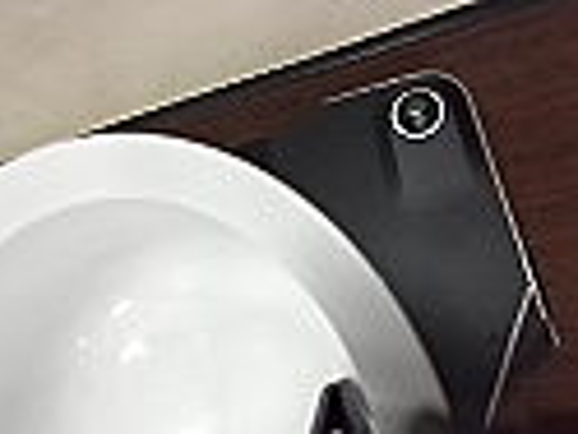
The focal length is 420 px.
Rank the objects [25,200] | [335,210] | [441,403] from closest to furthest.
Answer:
[441,403] → [25,200] → [335,210]

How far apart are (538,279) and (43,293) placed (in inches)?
15.24

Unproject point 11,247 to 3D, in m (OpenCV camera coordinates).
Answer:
(-0.100, 0.011, 0.156)

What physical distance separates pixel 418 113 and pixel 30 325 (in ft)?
1.257

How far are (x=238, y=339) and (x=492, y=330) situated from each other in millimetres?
290

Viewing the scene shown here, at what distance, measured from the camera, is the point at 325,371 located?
143mm

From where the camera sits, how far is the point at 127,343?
170 mm

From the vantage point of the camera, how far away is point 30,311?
0.546 ft

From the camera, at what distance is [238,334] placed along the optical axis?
0.158m

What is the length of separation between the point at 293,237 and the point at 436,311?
0.301m

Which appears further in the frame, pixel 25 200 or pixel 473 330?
pixel 473 330

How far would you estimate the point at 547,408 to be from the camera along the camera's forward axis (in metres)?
0.353

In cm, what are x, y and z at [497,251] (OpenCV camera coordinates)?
(19.3, 3.2, 37.8)

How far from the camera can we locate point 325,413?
0.110 m

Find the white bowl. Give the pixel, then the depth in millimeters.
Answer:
(141, 311), 172 millimeters

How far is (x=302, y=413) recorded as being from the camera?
0.149 metres

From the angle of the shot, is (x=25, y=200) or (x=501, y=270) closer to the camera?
(x=25, y=200)

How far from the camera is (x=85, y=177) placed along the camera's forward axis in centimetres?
14.8
